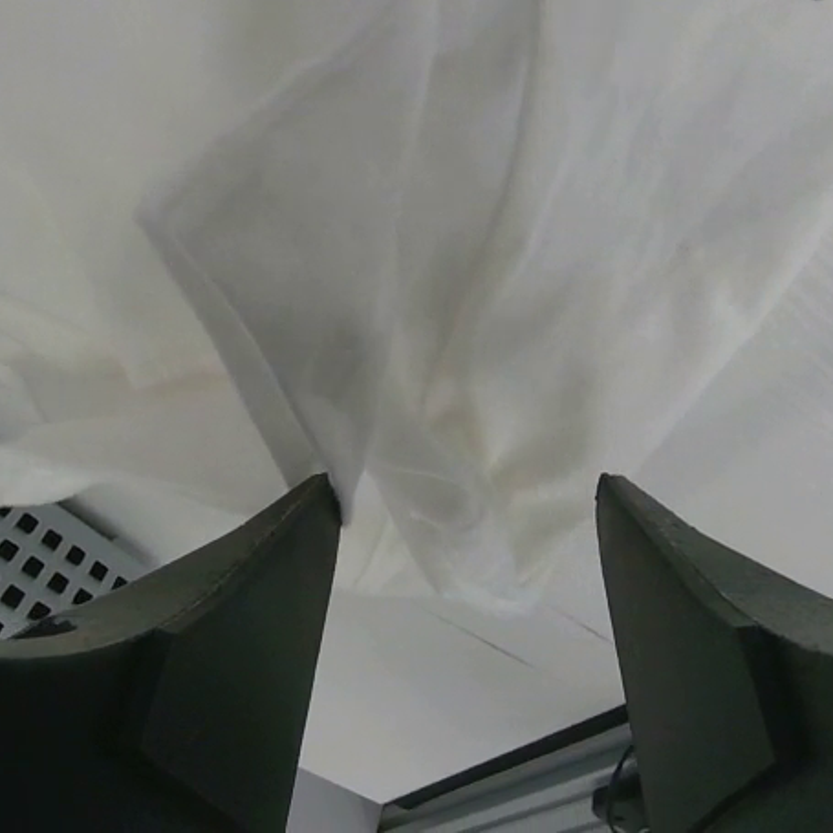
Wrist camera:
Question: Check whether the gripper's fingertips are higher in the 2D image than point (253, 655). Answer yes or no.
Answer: Yes.

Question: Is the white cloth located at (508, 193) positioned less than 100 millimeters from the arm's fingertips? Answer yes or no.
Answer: Yes.

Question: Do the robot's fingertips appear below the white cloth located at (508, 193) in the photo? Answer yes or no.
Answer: Yes.

